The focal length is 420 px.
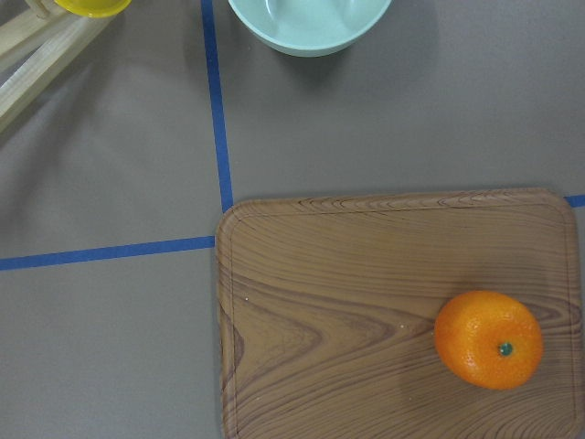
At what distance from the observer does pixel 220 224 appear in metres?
0.357

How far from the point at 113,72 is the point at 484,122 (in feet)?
1.066

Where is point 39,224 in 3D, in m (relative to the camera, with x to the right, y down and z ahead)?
(-0.217, 0.003, 0.364)

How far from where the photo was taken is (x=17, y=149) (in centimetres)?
36.5

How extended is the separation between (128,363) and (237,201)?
0.537 feet

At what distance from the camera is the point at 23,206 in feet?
1.194

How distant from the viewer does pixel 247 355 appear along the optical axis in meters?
0.348

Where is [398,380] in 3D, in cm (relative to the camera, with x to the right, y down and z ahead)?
(8.6, 12.9, 34.4)

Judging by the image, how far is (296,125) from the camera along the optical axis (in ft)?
1.207

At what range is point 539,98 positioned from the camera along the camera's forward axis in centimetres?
36.8

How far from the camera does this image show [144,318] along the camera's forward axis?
1.173 feet

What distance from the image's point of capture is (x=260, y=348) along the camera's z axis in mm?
348

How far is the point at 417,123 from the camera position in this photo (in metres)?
0.367

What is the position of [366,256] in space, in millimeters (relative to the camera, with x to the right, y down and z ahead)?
(61, 29, 350)

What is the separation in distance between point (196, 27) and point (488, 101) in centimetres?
26.3

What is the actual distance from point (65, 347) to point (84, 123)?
0.192 metres

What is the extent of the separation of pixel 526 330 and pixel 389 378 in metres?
0.109

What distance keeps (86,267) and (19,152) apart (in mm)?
116
